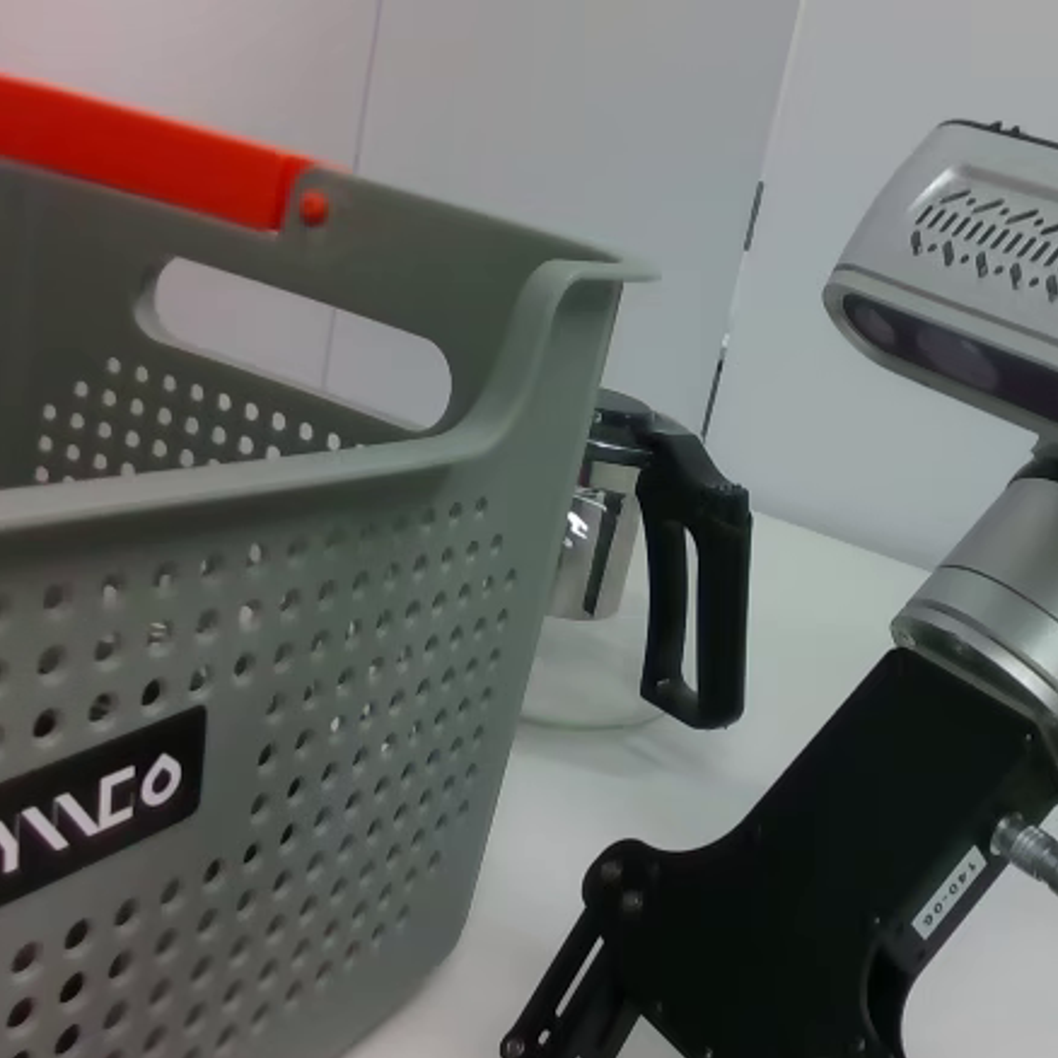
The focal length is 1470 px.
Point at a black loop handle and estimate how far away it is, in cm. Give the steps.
Location: (682, 493)
Edges: (694, 435), (698, 727)
Size in the image = √((698 − 694)² + (727 − 435)²) = 292 px
Physical size ≈ 11.0 cm
Distance from the camera = focal length × physical size / size in the image = 1470 × 11.0 / 292 = 55.4 cm
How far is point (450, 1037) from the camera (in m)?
0.375
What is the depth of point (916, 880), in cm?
29.1
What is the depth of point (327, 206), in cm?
41.4
